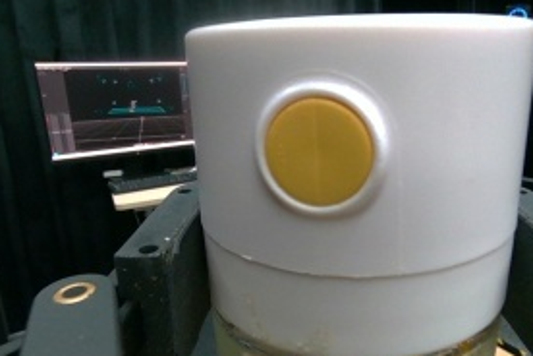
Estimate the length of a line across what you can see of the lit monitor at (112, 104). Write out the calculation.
Actual span ≈ 33.2 cm
Edge pixels: (112, 63), (113, 154)
Span in pixels = √((113 − 112)² + (154 − 63)²) = 91 px
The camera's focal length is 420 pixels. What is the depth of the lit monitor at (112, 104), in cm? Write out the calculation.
Depth = focal length × actual span / span in pixels = 420 × 33.2 / 91 = 153.2 cm
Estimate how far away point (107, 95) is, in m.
1.524
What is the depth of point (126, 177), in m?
1.638
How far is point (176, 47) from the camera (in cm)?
175.1
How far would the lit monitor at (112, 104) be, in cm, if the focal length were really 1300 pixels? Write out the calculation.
Depth = focal length × actual span / span in pixels = 1300 × 33.2 / 91 = 474.3 cm
